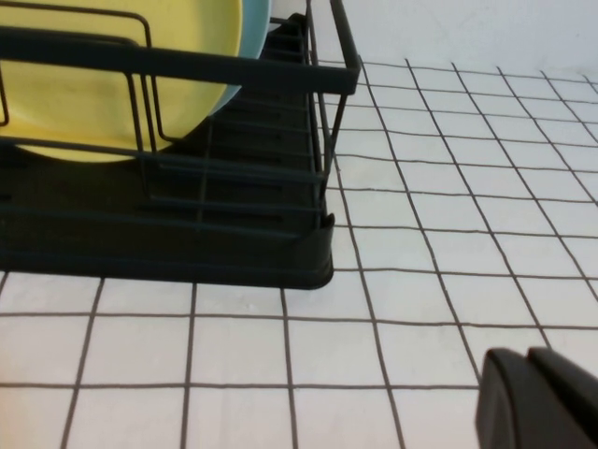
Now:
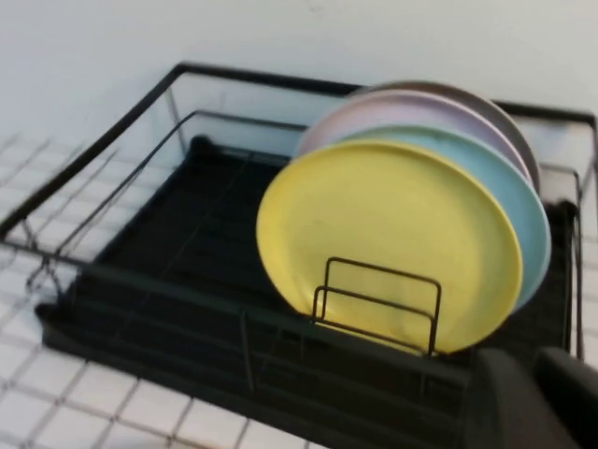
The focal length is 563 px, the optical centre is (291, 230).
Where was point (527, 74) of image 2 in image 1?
out of view
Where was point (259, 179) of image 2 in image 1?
out of view
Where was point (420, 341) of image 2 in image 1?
[142, 131]
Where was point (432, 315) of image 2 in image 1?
[149, 89]
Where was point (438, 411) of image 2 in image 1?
[170, 192]
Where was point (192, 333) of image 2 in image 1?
out of view
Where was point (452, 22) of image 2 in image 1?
out of view
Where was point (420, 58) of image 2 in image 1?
out of view
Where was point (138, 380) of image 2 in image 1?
out of view
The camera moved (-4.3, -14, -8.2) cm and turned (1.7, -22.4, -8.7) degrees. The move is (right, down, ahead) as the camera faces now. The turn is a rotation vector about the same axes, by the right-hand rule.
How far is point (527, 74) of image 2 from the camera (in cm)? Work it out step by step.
Match in image 1: out of view, so can't triangulate
Depth ≈ 48.7 cm
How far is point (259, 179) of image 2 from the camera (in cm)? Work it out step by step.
Match in image 1: out of view, so can't triangulate
Depth ≈ 58.8 cm
